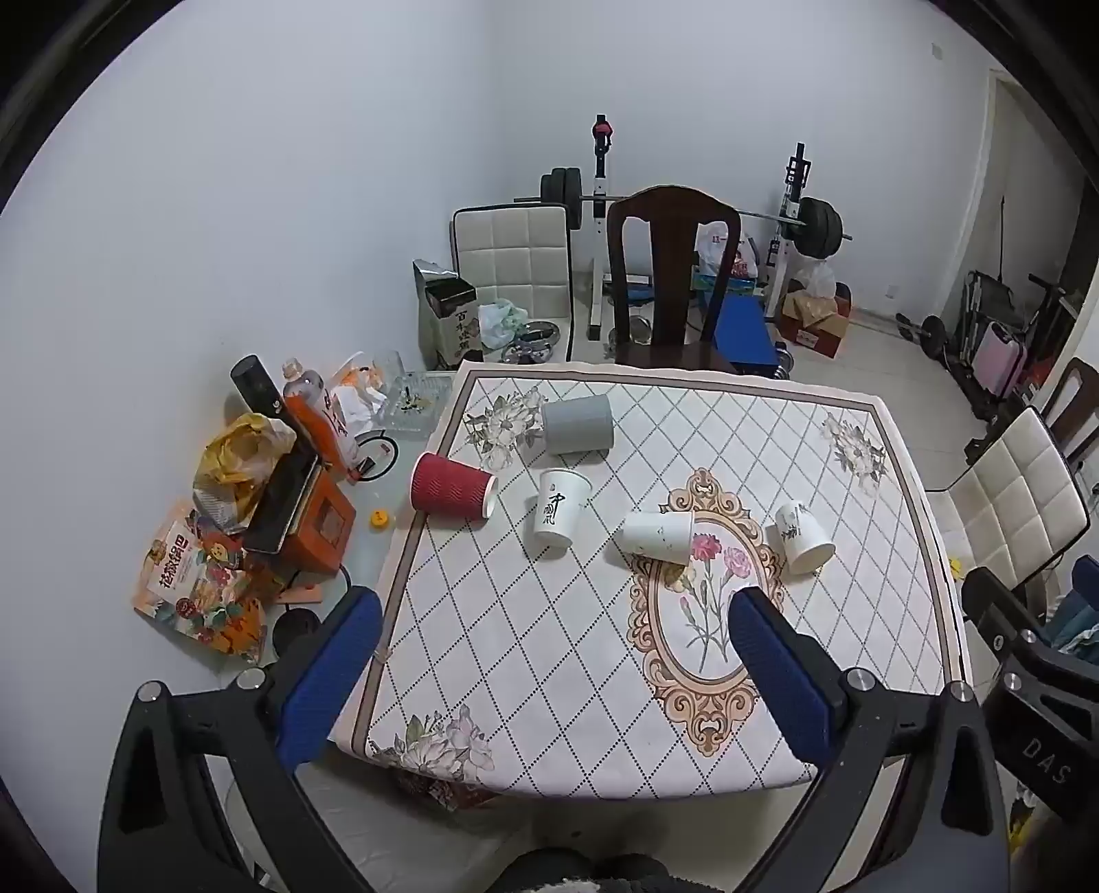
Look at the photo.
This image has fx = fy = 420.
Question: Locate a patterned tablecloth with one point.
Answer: <522, 653>

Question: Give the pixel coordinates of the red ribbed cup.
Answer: <450, 490>

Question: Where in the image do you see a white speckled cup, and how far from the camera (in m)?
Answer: <659, 535>, 0.505 m

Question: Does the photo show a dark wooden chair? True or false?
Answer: true

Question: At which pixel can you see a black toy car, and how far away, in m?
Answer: not in this picture

